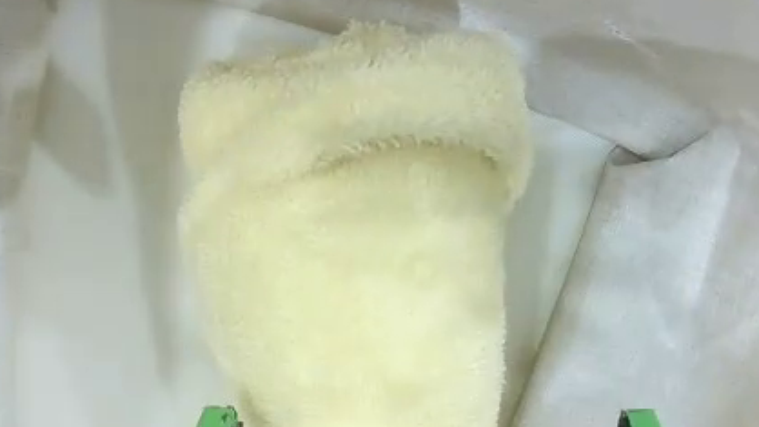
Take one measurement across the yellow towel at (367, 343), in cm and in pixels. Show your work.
True size ≈ 6.5 cm
Endpoints: (211, 343), (502, 343)
Size in pixels = 502 − 211 = 291 px
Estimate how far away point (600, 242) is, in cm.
21.5
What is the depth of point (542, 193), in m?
0.210
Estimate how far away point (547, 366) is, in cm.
23.1
